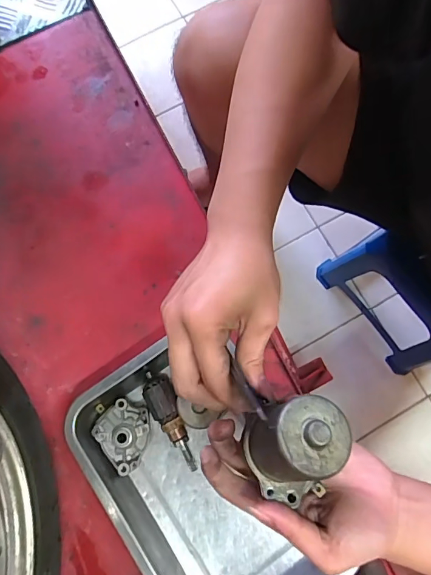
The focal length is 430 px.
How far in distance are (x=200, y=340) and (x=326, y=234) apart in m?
0.667

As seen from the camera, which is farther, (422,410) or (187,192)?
(422,410)

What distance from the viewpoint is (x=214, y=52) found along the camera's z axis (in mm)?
392

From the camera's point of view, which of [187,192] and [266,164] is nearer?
[266,164]

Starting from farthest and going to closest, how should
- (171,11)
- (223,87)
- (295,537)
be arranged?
(171,11)
(223,87)
(295,537)

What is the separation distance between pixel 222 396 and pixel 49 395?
1.048 ft

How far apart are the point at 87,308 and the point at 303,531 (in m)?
0.361

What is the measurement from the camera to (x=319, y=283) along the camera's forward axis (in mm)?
871

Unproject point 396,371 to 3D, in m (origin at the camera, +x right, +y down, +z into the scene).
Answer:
(0.356, 0.164, 0.833)

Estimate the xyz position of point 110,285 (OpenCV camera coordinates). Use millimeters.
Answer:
(-133, -3, 539)

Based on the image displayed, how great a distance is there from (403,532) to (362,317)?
1.874 feet

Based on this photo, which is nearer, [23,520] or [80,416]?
[23,520]

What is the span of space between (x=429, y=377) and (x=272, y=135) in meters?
0.699

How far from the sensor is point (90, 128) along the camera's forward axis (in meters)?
0.584

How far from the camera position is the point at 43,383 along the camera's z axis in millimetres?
532

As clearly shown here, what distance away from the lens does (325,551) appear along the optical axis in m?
0.290

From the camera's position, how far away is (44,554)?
0.441 meters

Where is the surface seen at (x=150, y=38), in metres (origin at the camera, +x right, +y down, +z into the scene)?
(-0.145, -0.554, 0.936)

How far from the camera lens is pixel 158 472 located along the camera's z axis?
0.507m

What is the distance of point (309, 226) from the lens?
0.887 meters

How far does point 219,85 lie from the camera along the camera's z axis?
0.421 m

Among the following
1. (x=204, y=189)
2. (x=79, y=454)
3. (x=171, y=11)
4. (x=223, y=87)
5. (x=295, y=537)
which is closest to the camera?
(x=295, y=537)

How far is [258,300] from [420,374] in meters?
0.668
